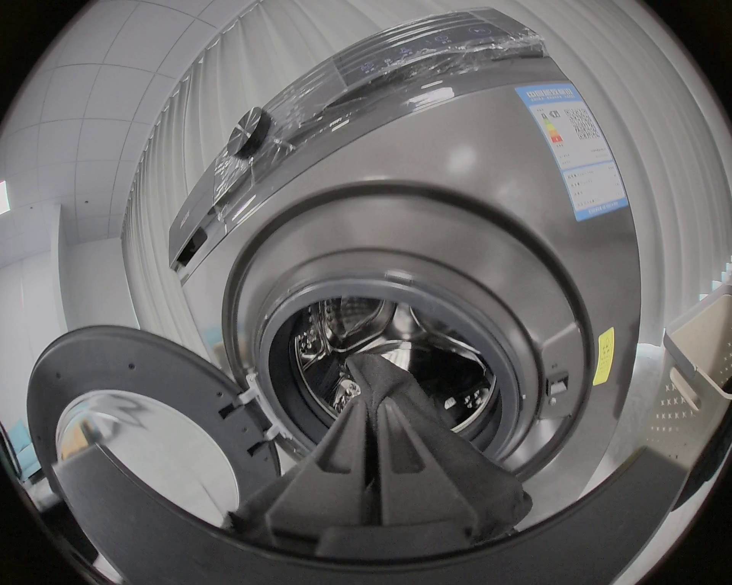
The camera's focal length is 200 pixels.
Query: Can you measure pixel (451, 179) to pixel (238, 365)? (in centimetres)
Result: Estimated: 36.4 centimetres.
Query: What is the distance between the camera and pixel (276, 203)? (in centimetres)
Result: Maybe 16.8 centimetres.
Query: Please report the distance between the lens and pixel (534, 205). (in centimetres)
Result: Maybe 10.3 centimetres.
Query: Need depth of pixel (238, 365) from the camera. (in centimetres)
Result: It's about 27.3 centimetres away.
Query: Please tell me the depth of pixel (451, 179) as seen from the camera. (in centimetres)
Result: Pixel (451, 179) sits about 11.9 centimetres away.
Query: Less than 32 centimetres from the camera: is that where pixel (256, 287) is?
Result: yes
